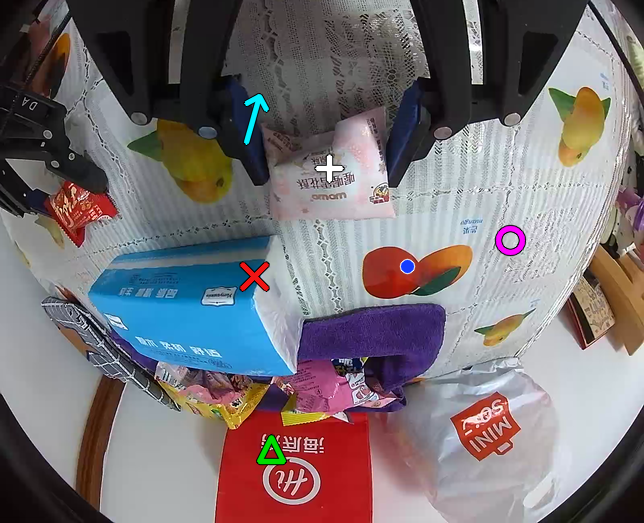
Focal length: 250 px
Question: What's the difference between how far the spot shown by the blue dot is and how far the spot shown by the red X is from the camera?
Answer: 4.8 cm.

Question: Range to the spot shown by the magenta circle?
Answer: 14.8 cm.

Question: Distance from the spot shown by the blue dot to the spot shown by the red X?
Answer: 10.2 cm.

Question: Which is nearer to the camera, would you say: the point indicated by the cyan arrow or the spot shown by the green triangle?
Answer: The point indicated by the cyan arrow.

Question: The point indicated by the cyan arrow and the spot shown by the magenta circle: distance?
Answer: 18.7 cm.

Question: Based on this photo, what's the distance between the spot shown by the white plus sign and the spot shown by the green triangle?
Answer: 38.6 cm.

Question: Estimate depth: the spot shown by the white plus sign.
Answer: 9.4 cm.

